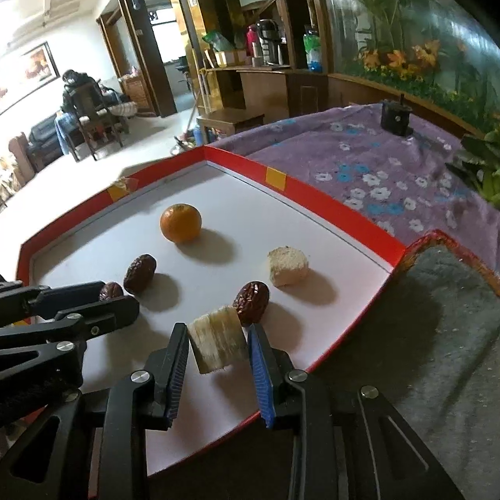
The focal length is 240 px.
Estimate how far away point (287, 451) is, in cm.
9.5
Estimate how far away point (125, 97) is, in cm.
319.4
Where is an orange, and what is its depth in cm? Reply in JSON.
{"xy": [180, 221], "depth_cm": 17.7}
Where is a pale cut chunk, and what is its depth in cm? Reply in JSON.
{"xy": [288, 265], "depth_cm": 14.5}
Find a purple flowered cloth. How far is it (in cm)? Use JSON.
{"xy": [397, 180], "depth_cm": 21.8}
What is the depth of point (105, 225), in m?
0.238
